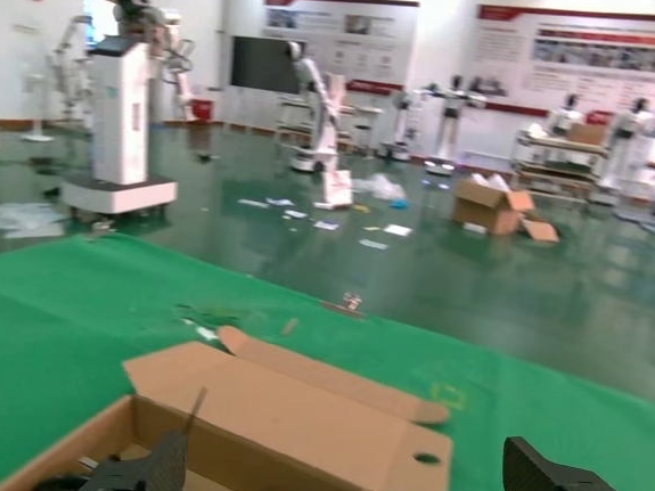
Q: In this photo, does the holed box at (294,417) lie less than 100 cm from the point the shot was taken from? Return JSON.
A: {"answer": true}
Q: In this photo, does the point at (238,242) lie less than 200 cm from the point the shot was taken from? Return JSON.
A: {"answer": false}
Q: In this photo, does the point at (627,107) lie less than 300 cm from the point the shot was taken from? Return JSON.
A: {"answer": false}
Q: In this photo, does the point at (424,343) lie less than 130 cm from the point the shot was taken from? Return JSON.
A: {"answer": true}
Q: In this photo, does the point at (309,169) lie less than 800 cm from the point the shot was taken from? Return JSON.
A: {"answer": true}
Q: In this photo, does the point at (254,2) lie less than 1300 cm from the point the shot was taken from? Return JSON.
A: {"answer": true}
